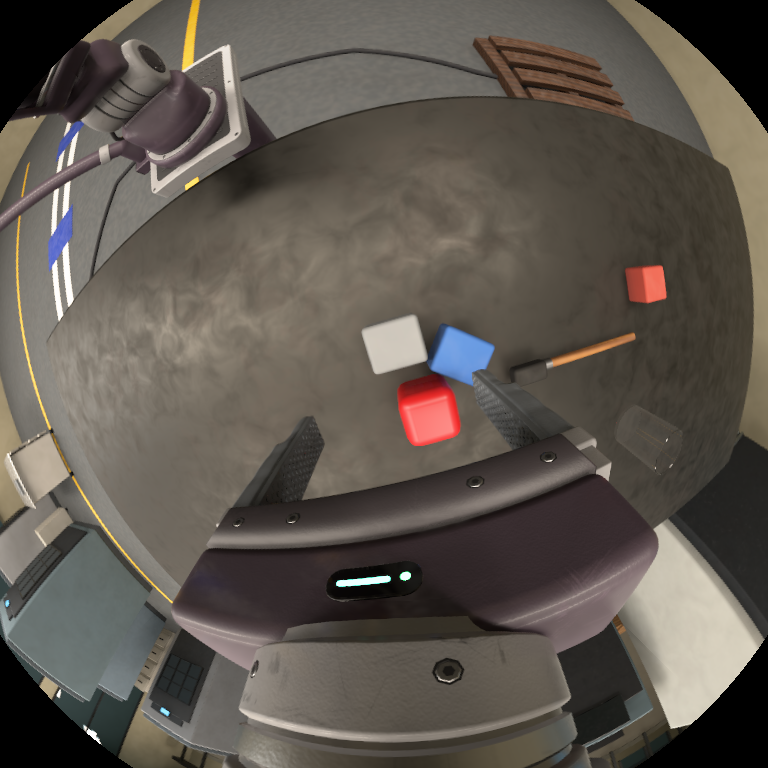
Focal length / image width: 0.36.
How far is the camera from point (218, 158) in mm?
222

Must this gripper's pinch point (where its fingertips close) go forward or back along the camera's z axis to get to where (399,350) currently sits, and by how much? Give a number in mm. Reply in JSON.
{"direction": "forward", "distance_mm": 168}

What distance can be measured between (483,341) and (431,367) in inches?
3.10

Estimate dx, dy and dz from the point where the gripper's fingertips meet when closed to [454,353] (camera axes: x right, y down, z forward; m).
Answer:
(0.085, -0.058, 0.168)

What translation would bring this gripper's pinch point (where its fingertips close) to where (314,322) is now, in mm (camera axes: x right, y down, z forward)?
(-111, -110, 213)

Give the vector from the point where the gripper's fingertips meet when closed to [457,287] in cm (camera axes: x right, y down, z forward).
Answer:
(10.0, -15.9, 19.4)

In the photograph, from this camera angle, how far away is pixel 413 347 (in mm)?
352

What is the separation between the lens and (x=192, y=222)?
0.343 meters

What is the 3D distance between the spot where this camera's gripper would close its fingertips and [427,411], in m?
0.163

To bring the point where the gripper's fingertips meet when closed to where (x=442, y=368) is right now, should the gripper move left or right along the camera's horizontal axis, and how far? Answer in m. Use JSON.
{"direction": "right", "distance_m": 0.070}

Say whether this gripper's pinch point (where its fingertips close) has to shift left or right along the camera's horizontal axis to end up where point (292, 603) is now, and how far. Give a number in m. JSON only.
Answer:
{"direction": "left", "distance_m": 0.025}

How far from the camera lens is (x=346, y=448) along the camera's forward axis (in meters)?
0.459

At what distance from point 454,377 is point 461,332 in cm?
6.1

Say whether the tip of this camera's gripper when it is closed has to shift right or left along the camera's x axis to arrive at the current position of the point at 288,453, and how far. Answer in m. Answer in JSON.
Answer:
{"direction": "left", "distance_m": 0.058}

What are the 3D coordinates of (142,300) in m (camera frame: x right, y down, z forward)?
(-0.478, -0.165, 0.382)

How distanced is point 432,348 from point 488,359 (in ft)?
0.266

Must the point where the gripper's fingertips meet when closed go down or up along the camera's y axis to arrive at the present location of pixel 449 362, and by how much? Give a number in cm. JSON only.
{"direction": "up", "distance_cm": 4.6}

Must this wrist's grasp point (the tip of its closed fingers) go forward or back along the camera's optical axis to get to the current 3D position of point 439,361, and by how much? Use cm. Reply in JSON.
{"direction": "forward", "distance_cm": 17.2}

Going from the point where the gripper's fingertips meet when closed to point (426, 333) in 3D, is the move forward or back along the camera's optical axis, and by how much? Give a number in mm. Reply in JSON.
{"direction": "forward", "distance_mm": 216}

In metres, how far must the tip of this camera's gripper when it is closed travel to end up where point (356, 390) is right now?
0.249
